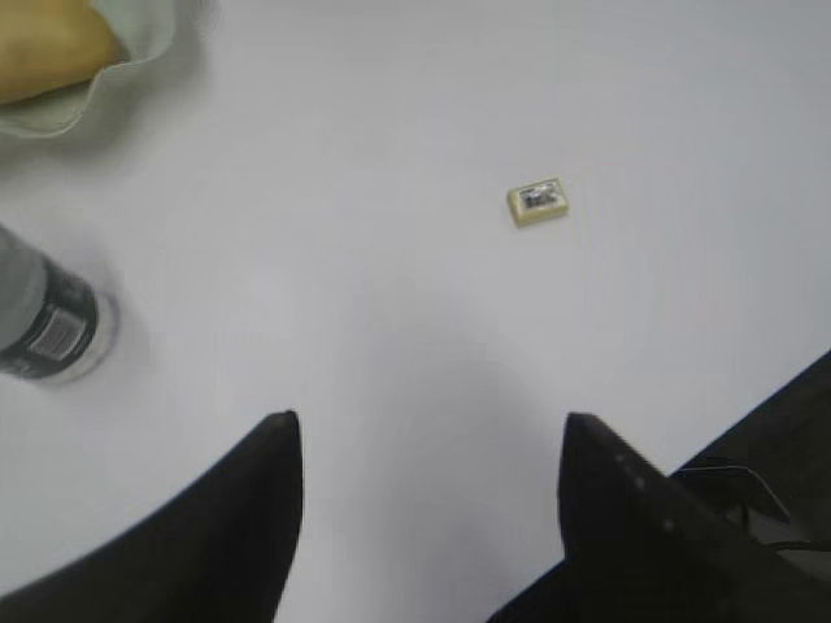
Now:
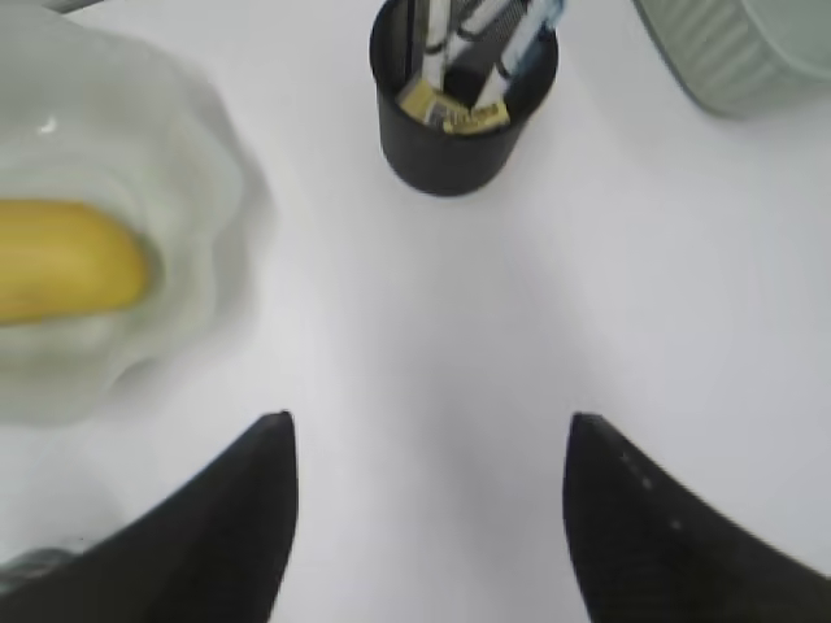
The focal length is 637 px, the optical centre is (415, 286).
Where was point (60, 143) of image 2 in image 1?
out of view
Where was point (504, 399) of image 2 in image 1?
[441, 84]
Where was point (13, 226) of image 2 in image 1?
out of view
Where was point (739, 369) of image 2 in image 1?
[630, 28]
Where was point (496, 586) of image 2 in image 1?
[466, 224]
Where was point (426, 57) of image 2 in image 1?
out of view
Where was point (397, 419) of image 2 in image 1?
[355, 115]
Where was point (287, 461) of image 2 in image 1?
on the gripper
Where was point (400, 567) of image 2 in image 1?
[380, 225]
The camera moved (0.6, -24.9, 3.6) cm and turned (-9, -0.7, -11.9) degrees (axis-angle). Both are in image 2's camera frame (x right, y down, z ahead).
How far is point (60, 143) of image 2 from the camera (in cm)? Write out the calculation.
Same point in image 1: out of view, so can't triangulate
Estimated depth: about 35.4 cm
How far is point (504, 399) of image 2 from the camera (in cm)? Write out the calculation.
Same point in image 1: (441, 84)
Lens distortion: small
Without the rotation = (441, 84) rotated by (9, 0.7, 11.9) degrees = (505, -21)
Parallax in y = -21 - 399 = -420 px
Pixels from centre = -21 - 286 = -307 px
Depth = (focal length * move down - pixels from centre * move ahead) / parallax = (637 * (-24.9) - (-307) * 3.6) / (-420) = (-15861.3 - (-1105.2)) / (-420) = -14756.1 / (-420) = 35.1 cm
